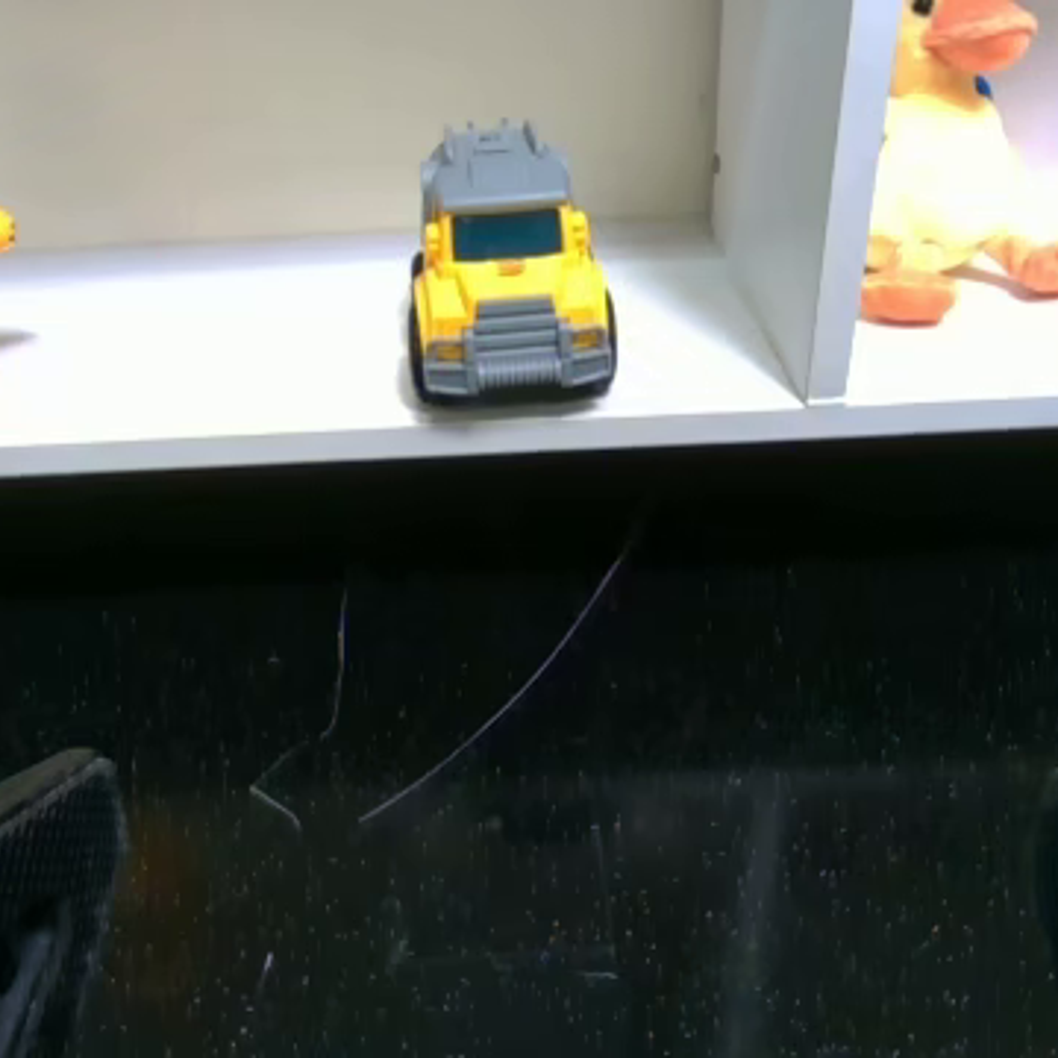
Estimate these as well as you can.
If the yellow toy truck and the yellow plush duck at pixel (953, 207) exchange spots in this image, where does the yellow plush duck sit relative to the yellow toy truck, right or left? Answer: Left
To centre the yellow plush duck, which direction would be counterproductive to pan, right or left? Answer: Left
